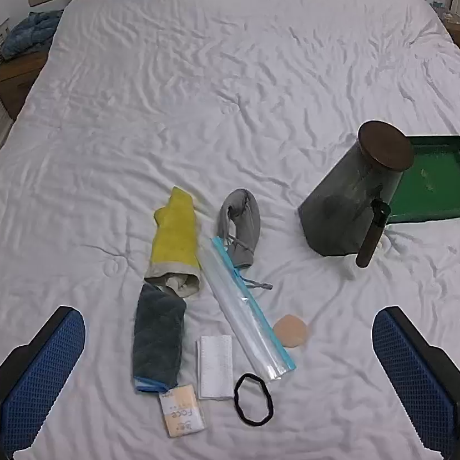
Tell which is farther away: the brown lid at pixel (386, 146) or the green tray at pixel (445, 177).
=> The green tray is further away.
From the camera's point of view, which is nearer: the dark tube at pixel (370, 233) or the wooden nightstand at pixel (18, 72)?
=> The closer one is the dark tube.
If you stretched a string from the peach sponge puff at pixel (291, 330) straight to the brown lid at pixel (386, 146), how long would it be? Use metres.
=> The distance is about 0.294 m.
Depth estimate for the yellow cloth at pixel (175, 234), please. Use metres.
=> 0.559 m.
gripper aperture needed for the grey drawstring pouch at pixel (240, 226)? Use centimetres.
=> I'd say 7.3 cm.
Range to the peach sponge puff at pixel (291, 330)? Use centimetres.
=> The peach sponge puff at pixel (291, 330) sits about 47.7 cm away.
